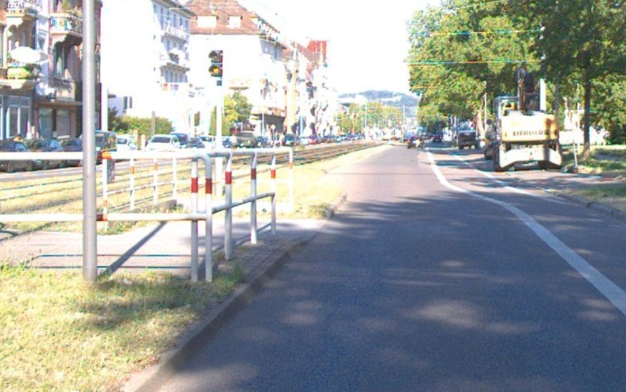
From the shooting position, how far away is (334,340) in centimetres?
917

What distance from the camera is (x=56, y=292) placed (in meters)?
10.6

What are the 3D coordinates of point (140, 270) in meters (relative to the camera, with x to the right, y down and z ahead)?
(-1.68, 0.69, 12.40)

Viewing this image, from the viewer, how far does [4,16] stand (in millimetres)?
70479

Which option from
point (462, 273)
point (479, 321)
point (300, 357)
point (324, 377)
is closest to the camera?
point (324, 377)

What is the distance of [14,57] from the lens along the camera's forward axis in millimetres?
70893

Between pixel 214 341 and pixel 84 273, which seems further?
pixel 84 273

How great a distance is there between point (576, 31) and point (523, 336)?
48.2m

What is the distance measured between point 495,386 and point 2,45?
66530mm

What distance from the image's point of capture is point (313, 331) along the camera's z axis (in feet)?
31.8

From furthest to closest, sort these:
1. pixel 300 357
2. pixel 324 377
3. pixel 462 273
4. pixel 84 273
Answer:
pixel 462 273, pixel 84 273, pixel 300 357, pixel 324 377

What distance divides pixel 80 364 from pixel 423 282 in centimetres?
582

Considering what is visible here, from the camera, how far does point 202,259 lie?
1351 centimetres

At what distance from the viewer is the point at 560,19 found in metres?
56.5

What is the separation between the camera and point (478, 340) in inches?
358

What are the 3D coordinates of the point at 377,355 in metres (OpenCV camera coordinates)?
(0.45, 1.06, 8.65)

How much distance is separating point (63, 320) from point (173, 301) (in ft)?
3.41

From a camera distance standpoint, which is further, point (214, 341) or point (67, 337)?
point (214, 341)

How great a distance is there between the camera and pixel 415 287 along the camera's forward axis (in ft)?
40.2

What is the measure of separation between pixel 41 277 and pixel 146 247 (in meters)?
3.65

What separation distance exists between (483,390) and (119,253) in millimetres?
7749

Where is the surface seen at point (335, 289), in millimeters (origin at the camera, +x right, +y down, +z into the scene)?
(235, 870, 12202)

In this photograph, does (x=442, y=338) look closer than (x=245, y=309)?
Yes
